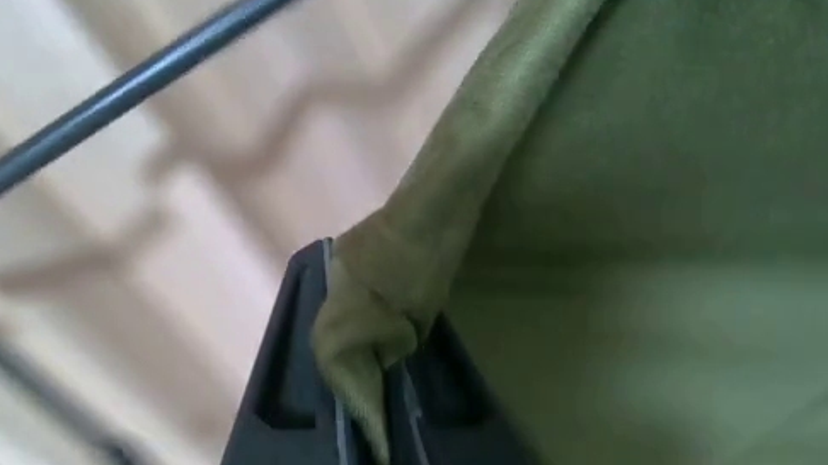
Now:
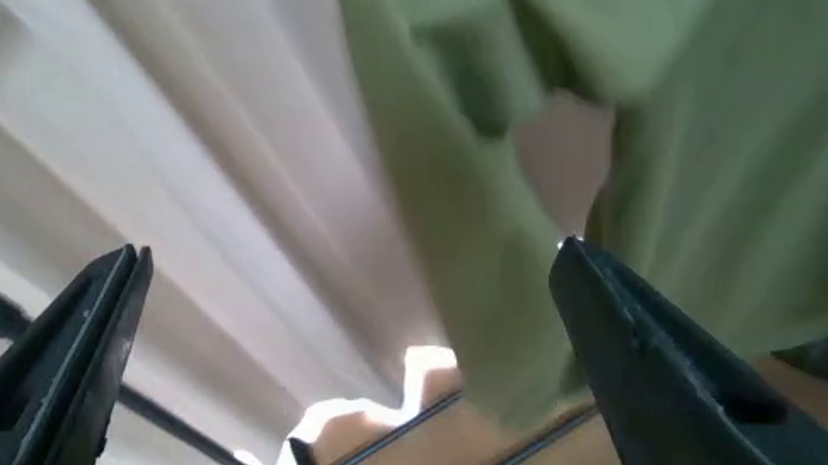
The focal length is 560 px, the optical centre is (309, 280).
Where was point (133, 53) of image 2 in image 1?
[264, 247]
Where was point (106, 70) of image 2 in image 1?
[240, 261]
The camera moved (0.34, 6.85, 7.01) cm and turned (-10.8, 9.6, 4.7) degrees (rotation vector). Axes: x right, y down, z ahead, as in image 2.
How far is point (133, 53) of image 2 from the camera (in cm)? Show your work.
Same point in image 1: (264, 247)
Lens distortion: small
Corrected for the turn = (264, 247) rotated by (10.8, -9.6, -4.7) degrees = (157, 144)
Shift in y = 144 - 53 = 91 px
Pixels from centre = 144 - 280 = -136 px
Depth = (focal length * move down - pixels from centre * move ahead) / shift = (560 * 6.85 - (-136) * 7.01) / 91 = (3836 - (-953.36)) / 91 = 4789.36 / 91 = 52.6 cm
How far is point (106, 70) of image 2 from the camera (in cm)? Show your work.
Same point in image 1: (240, 261)
Lens distortion: small
Corrected for the turn = (240, 261) rotated by (10.8, -9.6, -4.7) degrees = (133, 161)
Shift in y = 161 - 70 = 91 px
Pixels from centre = 161 - 280 = -119 px
Depth = (focal length * move down - pixels from centre * move ahead) / shift = (560 * 6.85 - (-119) * 7.01) / 91 = (3836 - (-834.19)) / 91 = 4670.19 / 91 = 51.3 cm
